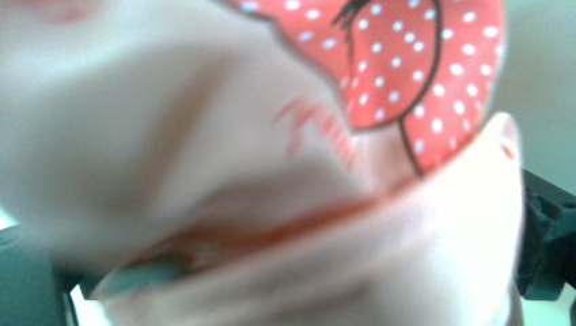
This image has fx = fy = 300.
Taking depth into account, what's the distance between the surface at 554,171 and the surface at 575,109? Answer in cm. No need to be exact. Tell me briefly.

3 centimetres or so.

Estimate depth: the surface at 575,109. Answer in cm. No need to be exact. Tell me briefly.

Roughly 15 centimetres from the viewpoint.

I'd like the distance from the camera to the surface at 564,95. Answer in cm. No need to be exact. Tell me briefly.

It's about 15 centimetres away.

